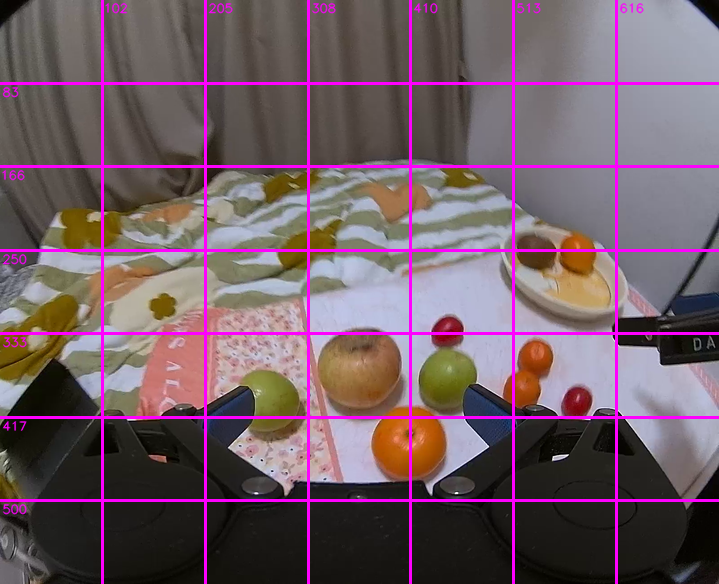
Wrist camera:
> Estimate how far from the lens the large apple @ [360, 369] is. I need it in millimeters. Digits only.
262
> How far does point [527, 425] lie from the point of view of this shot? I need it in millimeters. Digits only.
86
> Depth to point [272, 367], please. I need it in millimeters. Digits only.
337
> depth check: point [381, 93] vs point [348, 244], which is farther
point [381, 93]
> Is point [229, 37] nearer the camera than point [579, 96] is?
No
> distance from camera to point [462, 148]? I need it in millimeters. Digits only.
1379
